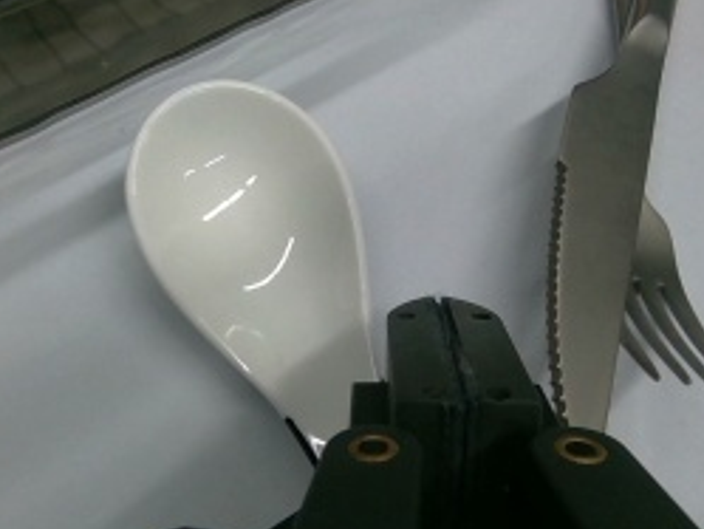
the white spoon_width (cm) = 4.4
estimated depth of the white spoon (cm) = 13.0
